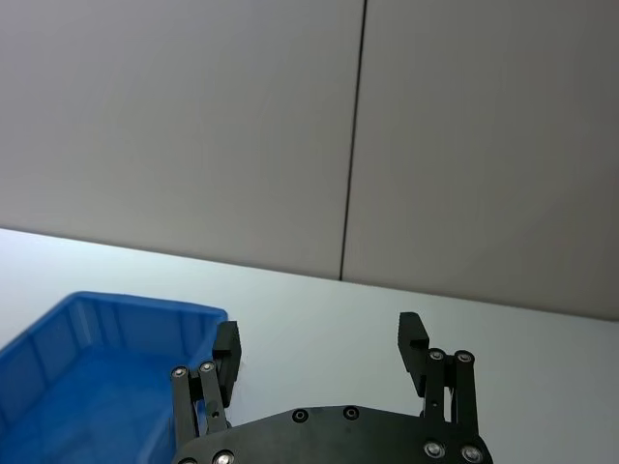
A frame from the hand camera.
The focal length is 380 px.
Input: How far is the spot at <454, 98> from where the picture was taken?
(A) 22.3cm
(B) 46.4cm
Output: (B)
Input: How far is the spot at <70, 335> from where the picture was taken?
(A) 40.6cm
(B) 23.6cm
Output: (A)
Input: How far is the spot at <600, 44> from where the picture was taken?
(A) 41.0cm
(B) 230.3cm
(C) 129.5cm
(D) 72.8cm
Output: (A)
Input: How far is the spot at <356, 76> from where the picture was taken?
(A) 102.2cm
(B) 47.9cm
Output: (B)
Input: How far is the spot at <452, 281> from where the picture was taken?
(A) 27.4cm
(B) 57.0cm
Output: (B)
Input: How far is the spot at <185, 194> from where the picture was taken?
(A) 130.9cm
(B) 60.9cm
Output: (B)
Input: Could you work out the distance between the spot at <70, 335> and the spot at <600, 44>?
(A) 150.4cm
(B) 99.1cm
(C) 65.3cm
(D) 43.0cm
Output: (C)
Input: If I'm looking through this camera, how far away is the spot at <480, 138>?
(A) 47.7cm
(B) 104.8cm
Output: (A)
